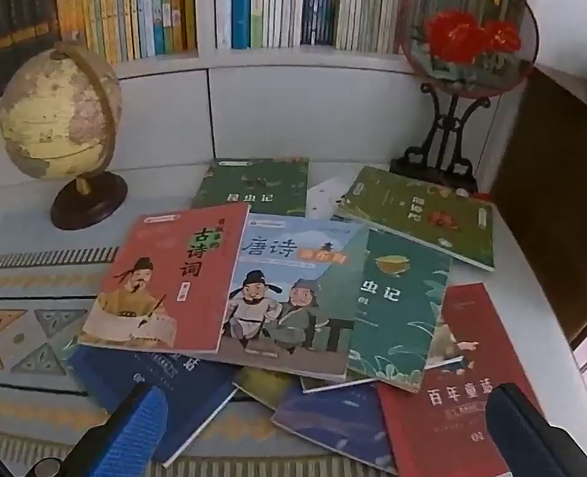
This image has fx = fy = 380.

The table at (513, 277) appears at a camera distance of 0.446 m.
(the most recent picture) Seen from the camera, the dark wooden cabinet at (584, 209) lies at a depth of 0.391 m.
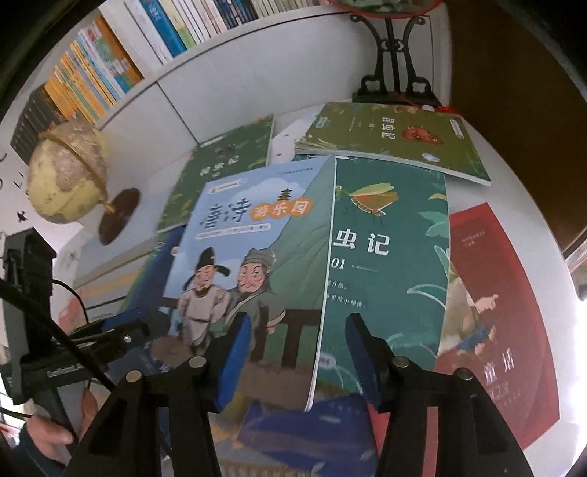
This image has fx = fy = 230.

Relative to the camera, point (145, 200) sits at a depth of 0.348 m.
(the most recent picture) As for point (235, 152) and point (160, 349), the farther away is point (235, 152).
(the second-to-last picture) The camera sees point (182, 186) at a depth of 0.585 m.
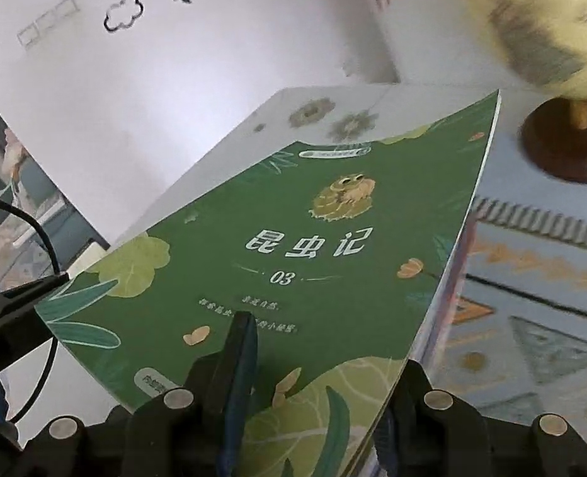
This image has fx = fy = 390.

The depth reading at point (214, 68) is 1.472 m.
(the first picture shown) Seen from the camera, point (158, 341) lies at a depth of 0.350 m.
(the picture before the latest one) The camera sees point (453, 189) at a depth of 0.188 m.
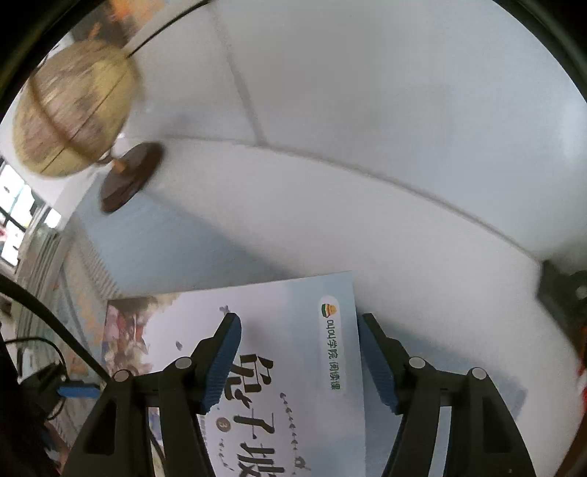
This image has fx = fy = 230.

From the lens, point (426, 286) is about 0.127 m away.
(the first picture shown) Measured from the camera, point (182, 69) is 0.527 m away.
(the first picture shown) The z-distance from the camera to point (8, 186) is 0.621 m.
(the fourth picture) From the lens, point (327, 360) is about 0.117 m away.
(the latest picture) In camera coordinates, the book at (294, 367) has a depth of 0.119 m.
